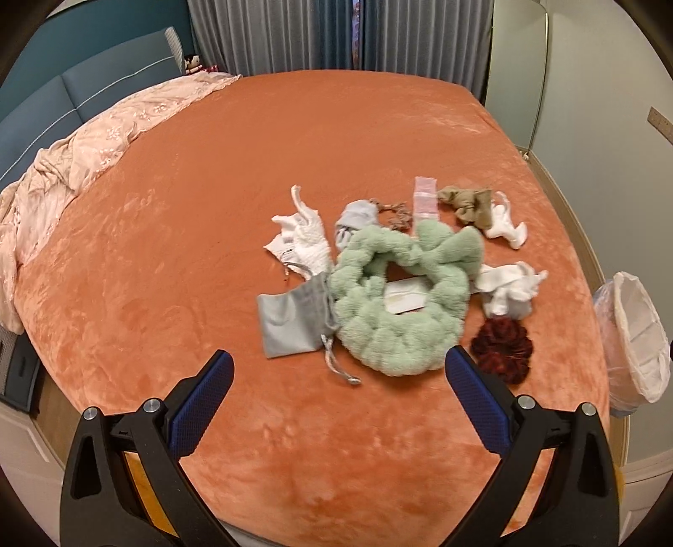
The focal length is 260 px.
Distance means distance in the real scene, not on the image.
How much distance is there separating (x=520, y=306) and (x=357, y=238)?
0.668 ft

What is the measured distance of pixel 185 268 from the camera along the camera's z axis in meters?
0.328

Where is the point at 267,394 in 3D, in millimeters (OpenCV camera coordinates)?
(-69, 119, 228)

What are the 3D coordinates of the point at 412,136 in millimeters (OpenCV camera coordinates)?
(182, -334, 555)

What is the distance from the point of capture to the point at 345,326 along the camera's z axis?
0.233m

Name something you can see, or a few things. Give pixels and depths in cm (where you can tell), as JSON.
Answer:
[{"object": "dark red velvet scrunchie", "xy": [502, 351], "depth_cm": 22.3}, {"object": "fluffy green headband", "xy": [403, 311]}, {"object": "grey drawstring pouch", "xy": [290, 319], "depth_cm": 27.2}, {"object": "plush orange bed", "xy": [210, 177], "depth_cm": 47.8}]

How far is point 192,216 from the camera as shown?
1.310 ft

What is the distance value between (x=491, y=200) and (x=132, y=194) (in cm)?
76.5

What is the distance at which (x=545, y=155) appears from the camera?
1312mm

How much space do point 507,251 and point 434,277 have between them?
17.0 cm

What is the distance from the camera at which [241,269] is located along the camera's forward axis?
0.325 m

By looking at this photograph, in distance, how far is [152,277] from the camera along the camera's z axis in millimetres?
319

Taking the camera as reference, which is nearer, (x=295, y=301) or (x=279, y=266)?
(x=295, y=301)

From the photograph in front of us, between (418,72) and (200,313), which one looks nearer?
(200,313)

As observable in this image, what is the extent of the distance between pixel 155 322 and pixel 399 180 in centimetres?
45.0

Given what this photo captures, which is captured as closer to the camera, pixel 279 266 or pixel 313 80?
pixel 279 266

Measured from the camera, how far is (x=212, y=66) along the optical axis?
1515 mm

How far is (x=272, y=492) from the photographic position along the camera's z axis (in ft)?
0.552
